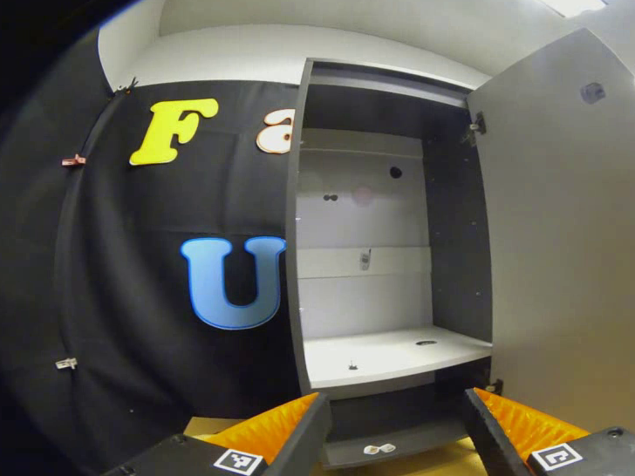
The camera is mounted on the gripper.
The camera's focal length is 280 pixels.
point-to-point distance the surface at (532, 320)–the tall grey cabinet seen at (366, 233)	44 cm
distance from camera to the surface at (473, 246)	48 cm
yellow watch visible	no
